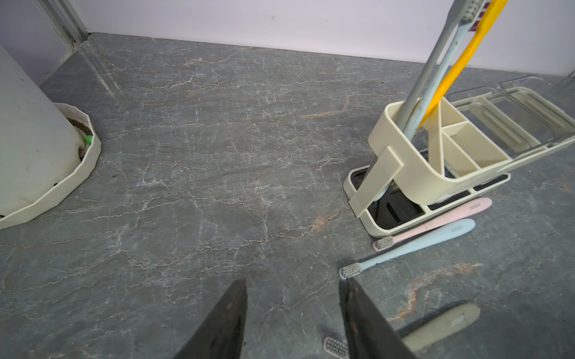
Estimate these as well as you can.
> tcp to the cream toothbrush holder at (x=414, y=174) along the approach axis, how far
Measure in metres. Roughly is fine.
0.08
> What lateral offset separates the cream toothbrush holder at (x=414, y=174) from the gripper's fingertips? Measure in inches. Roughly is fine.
4 right
